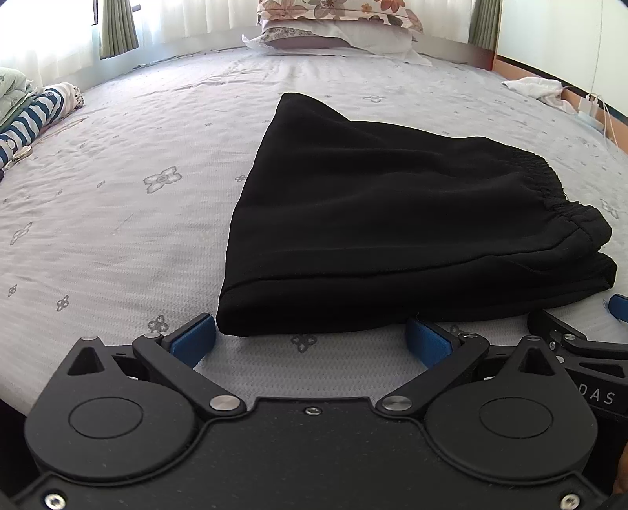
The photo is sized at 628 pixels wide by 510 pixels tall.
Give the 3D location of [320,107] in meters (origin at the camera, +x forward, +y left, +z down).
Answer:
(0.267, -0.007, -0.137)

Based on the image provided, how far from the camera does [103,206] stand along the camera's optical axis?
0.755 ft

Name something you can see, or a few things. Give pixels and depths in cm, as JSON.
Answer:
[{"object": "pale patterned bed", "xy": [118, 235], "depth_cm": 20.0}]

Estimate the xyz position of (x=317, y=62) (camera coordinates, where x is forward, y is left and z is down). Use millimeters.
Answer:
(845, -14, -614)

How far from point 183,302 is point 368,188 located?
140 millimetres

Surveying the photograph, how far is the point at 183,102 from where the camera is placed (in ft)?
1.587

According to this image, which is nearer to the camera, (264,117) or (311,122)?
(311,122)

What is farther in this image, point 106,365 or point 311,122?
point 311,122

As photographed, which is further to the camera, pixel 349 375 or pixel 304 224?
pixel 304 224

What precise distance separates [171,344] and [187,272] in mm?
86

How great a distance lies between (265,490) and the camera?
3.5 centimetres

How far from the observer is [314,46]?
1035 mm

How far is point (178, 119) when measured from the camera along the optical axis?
40.6cm

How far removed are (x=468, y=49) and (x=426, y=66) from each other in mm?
772

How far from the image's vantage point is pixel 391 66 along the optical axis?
0.867 meters

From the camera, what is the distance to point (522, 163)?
0.239 meters

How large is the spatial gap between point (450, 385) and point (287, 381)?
85 millimetres

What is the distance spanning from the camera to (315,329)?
138 mm
